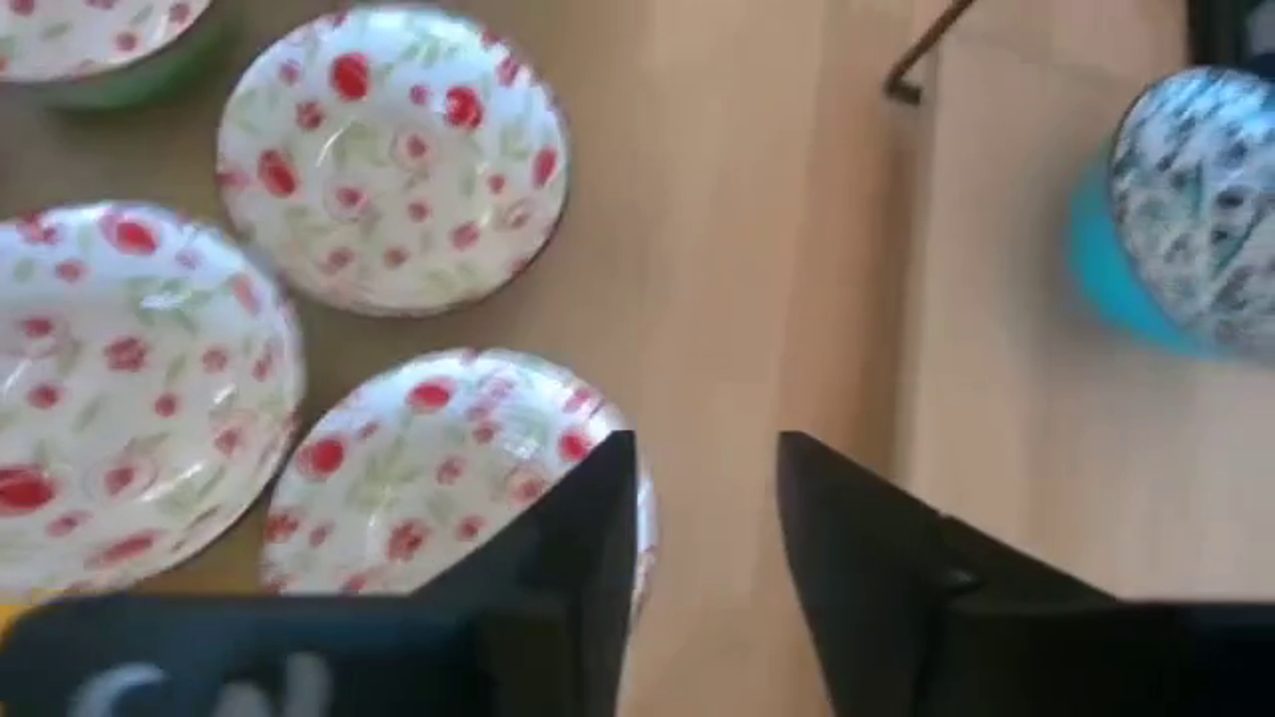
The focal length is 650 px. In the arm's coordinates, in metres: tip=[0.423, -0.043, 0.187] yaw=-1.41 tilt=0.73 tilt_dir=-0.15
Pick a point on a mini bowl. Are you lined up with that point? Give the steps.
Mini bowl: at (94, 52)
Spot straight below the gripper: (550, 535)
Error right in the picture ~ -0.206 m
Error up in the picture ~ 0.194 m
Picture right, in the arm's axes = (cos(yaw), sin(yaw)) = (cos(-1.41), sin(-1.41)) = (0.160, -0.987)
Picture up, in the arm's axes = (-sin(yaw), cos(yaw)) = (0.987, 0.160)
Move = error right * picture right + error up * picture up = -0.206 * (0.160, -0.987) + 0.194 * (0.987, 0.160) = (0.159, 0.234) m
New position = tip + move = (0.423, -0.043) + (0.159, 0.234) = (0.582, 0.191) m
Length of the move = sqrt(0.159**2 + 0.234**2) = 0.283 m
Lined up (within 0.02 m)? 0.283 >= 0.02, so no
